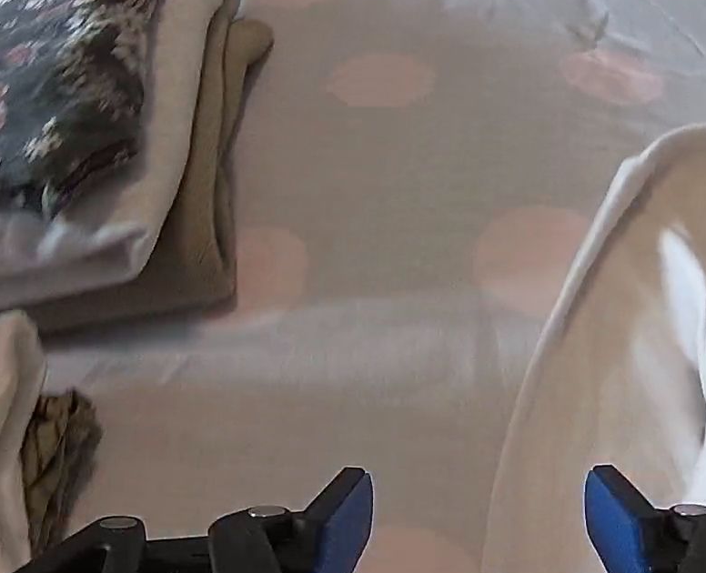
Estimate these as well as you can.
- the point at (x=517, y=18) distance from viewpoint: 18in.
- real distance the point at (x=325, y=387) to the point at (x=109, y=273): 4in.
- farther item, the point at (x=326, y=199) vs the point at (x=443, y=394): The point at (x=326, y=199).
- range to the point at (x=325, y=387): 11in.
- the point at (x=394, y=499) or the point at (x=109, y=273) nearer camera: The point at (x=394, y=499).
- the point at (x=508, y=436) range from camera: 10in.
- measured distance the point at (x=394, y=499) to the point at (x=517, y=18): 15in.
